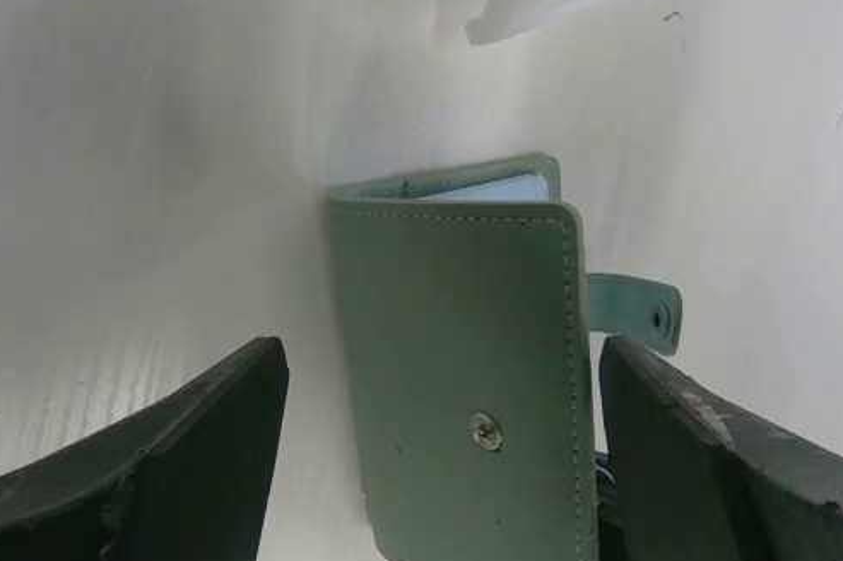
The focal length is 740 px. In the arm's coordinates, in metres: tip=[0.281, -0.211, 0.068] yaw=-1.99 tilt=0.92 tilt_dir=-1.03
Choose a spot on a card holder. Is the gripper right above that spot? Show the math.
Card holder: at (472, 301)
Going straight down, the gripper lands at: (309, 300)
Offset right in the image ≈ 0.015 m
Offset up in the image ≈ 0.007 m
Image right, in the arm's axes = (cos(yaw), sin(yaw)) = (cos(-1.99), sin(-1.99)) = (-0.407, -0.913)
Image up, in the arm's axes = (-sin(yaw), cos(yaw)) = (0.913, -0.407)
Move = offset right × image right + offset up × image up = 0.015 × (-0.407, -0.913) + 0.007 × (0.913, -0.407) = (0.000, -0.017) m
Goal = tip + move = (0.281, -0.211) + (0.000, -0.017) = (0.281, -0.228) m
Distance to move = √(0.000² + (-0.017)²) = 0.017 m
Lined up (within 0.02 m)? 0.017 < 0.02, so yes
